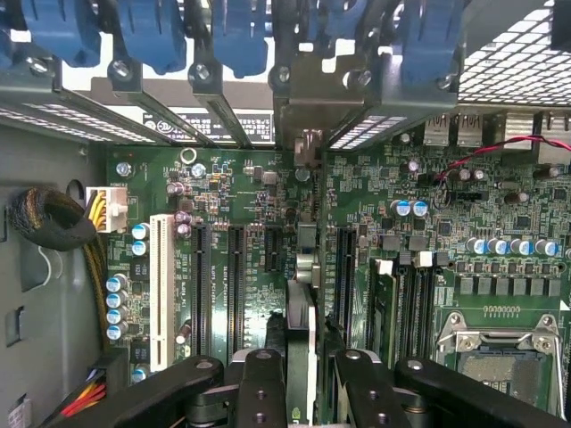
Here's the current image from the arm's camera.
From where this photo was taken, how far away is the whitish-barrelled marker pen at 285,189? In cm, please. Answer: Not visible
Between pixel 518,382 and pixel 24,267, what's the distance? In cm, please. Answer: About 26.8cm
